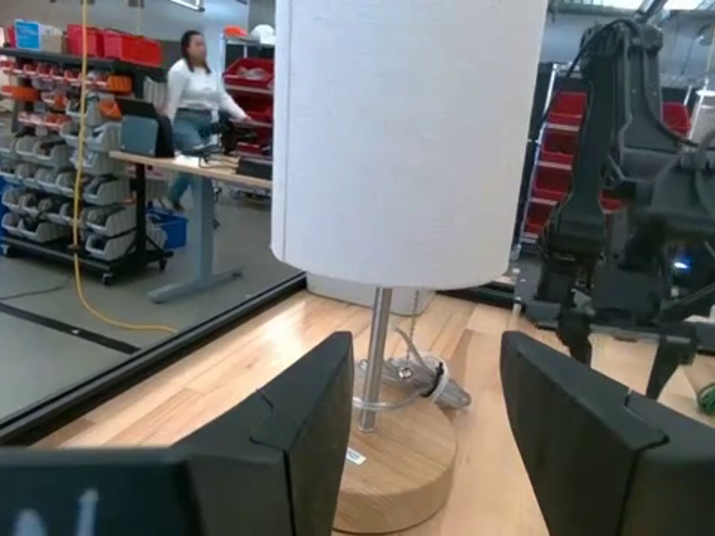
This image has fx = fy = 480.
The scene depth at the surface at column 127, row 326 is 96 inches.
The surface at column 477, row 478 appears at a camera distance of 14 inches.
Ranking the surface at column 536, row 307 and the surface at column 209, row 307 by depth, the farther comes out as the surface at column 209, row 307.
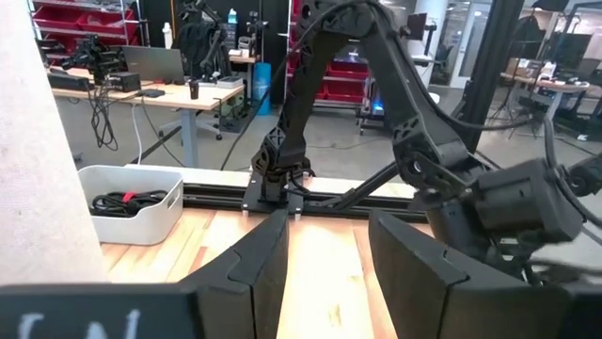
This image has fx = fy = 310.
The scene depth at the surface at column 95, row 81 is 70 inches.
The surface at column 384, row 61 appears at a camera distance of 14 inches.
Ranking the surface at column 504, row 266 and the surface at column 559, row 316 by depth, the farther comes out as the surface at column 504, row 266.
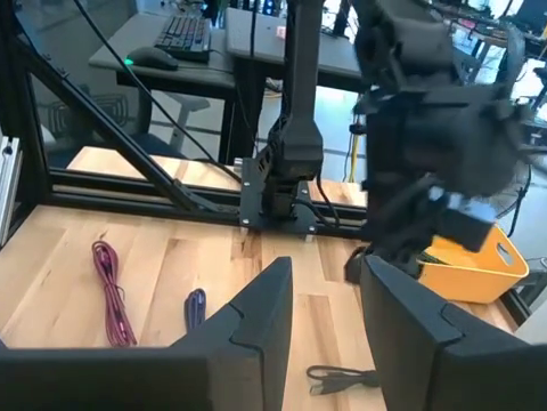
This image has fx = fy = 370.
The scene depth at the surface at column 274, row 164 is 21 inches.
The surface at column 217, row 41 appears at a camera distance of 47 inches.
Ranking the surface at column 247, row 78 and the surface at column 160, row 187 by depth, the farther comes out as the surface at column 247, row 78.
